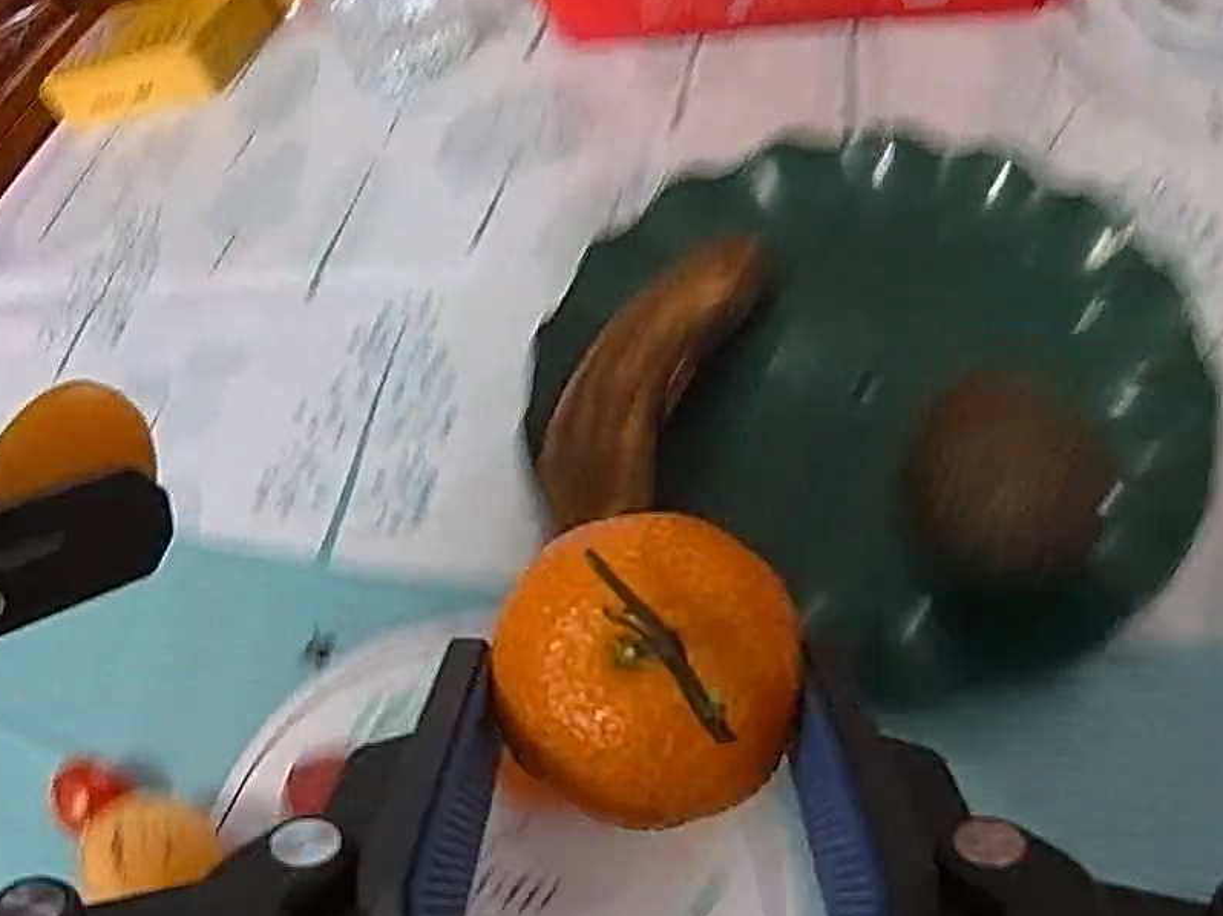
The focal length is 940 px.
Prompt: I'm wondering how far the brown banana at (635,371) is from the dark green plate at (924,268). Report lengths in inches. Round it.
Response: 5

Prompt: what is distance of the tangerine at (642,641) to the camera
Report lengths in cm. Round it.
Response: 10

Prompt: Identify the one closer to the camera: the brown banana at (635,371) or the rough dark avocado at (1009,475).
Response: rough dark avocado

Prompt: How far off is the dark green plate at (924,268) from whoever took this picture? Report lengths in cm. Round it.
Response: 34

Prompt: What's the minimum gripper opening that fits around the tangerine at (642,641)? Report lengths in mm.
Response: 36

